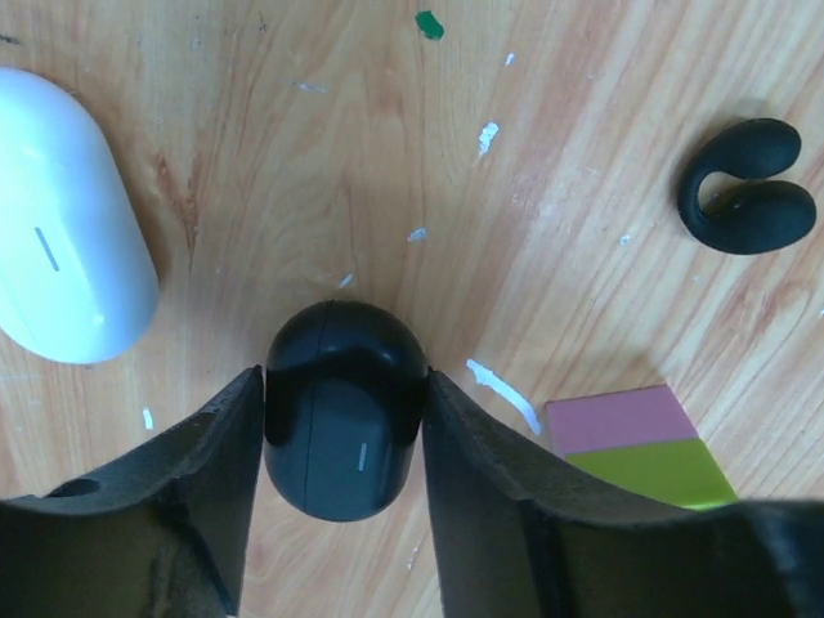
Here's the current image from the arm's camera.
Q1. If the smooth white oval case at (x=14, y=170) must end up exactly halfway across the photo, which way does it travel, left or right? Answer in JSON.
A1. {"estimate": "right"}

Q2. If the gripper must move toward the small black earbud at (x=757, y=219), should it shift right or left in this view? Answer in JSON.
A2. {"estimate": "right"}

